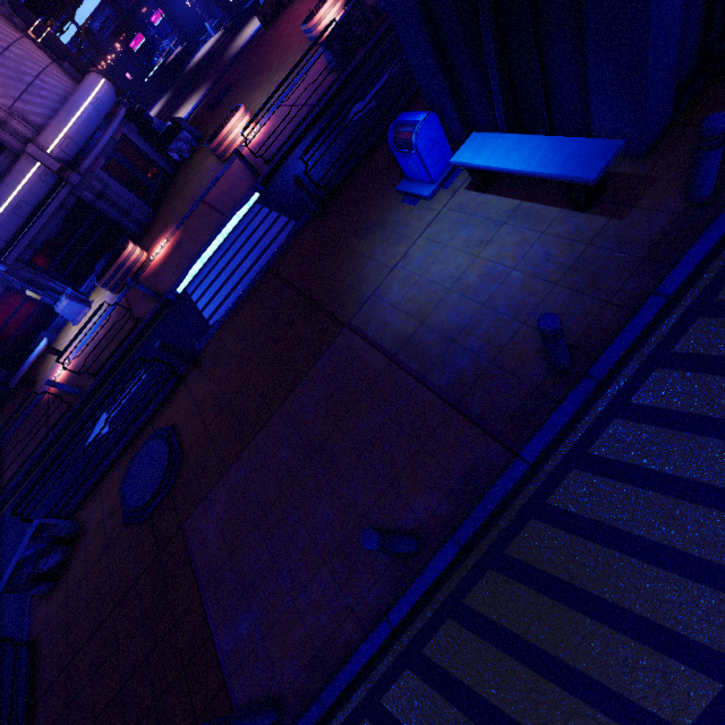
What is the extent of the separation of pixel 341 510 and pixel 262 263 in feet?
24.3

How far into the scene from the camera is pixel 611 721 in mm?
3164

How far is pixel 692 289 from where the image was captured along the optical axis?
167 inches

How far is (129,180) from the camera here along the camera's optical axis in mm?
17359

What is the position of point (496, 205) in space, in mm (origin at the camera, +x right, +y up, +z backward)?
(2291, 2678, -6188)

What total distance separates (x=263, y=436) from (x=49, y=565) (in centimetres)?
649

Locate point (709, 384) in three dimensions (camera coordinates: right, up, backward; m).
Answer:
(3.63, -0.23, -3.79)

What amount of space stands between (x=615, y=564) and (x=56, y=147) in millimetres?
20710

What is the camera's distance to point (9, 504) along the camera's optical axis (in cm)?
1245

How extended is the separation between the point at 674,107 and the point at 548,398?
15.0ft

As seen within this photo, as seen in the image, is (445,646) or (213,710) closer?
(445,646)

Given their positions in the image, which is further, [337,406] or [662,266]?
[337,406]

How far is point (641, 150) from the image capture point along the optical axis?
503 centimetres

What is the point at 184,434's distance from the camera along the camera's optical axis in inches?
325

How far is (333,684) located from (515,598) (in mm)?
2409

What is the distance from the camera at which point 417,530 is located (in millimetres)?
4555

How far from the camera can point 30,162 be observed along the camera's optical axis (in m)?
14.0

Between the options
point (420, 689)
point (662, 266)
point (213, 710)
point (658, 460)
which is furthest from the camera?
point (213, 710)

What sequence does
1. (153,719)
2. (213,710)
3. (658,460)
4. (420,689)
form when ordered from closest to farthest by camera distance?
(658,460), (420,689), (213,710), (153,719)

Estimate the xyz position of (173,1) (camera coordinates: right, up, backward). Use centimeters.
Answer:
(-1992, 3810, -3828)

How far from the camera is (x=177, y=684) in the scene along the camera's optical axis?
215 inches

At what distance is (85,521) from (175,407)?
3550mm

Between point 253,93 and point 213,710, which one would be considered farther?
point 253,93
